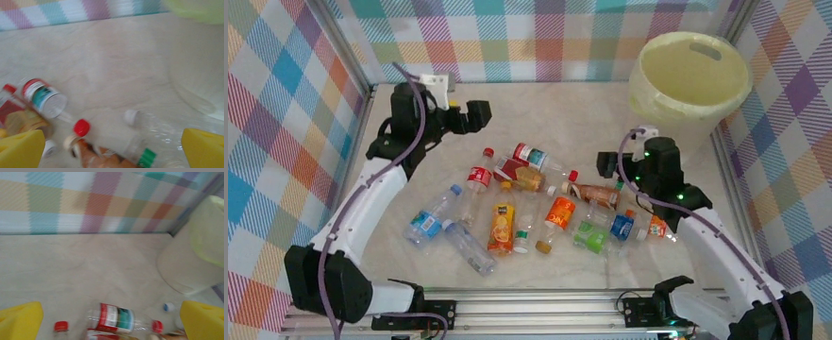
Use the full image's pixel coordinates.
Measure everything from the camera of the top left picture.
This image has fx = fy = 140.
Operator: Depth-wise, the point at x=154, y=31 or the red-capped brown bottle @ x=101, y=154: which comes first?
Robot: Going with the red-capped brown bottle @ x=101, y=154.
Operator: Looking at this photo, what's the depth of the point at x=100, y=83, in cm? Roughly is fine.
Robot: About 36 centimetres.
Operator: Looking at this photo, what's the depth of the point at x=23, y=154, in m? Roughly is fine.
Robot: Looks like 0.07 metres.
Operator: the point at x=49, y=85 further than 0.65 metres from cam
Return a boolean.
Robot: false
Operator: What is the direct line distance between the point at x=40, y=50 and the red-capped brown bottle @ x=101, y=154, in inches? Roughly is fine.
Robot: About 17 inches.
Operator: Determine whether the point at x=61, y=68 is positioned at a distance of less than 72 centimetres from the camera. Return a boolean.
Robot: true
